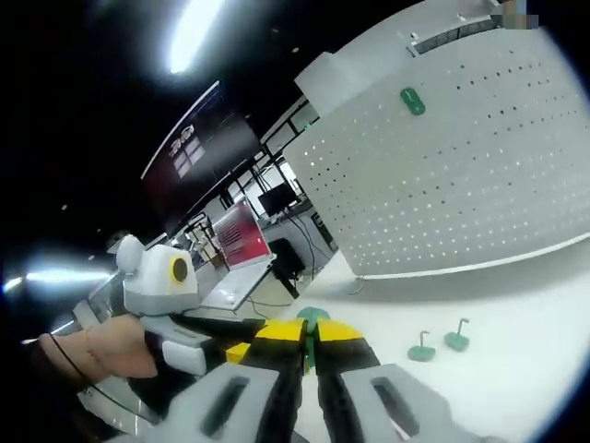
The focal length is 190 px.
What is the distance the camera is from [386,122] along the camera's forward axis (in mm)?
254

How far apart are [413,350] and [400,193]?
0.26 meters

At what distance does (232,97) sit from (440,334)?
81.3 centimetres

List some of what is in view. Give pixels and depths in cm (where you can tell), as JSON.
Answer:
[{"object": "loose hooks", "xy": [458, 342]}, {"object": "plate", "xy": [461, 157], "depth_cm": 20.7}]

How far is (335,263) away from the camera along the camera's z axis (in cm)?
66.2

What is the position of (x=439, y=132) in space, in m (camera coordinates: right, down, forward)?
(0.190, -0.136, 0.211)

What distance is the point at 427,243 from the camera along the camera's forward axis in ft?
1.04

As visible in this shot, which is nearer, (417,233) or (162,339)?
(162,339)

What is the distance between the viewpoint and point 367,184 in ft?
1.11

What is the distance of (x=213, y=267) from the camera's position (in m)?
3.78

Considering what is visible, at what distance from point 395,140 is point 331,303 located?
39.6 centimetres

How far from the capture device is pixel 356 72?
6.661ft

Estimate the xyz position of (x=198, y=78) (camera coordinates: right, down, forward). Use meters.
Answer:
(-1.324, -1.797, 1.576)

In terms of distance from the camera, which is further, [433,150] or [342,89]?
[342,89]

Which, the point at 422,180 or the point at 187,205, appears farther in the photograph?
the point at 187,205

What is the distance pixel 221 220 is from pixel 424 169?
796 mm

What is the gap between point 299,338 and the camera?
80mm

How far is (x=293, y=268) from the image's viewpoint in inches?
107.74
